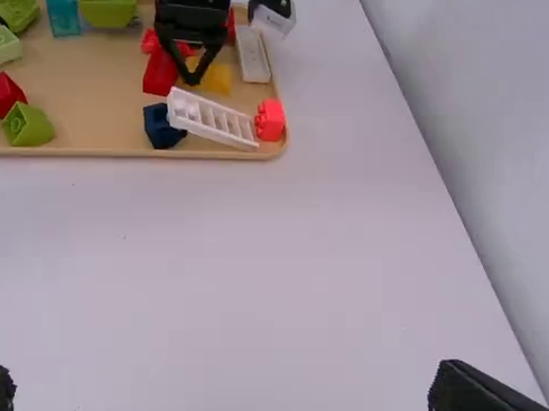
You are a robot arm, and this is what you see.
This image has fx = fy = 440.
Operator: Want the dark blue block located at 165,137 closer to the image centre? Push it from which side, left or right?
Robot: Left
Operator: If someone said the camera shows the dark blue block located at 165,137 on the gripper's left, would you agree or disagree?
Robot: Agree
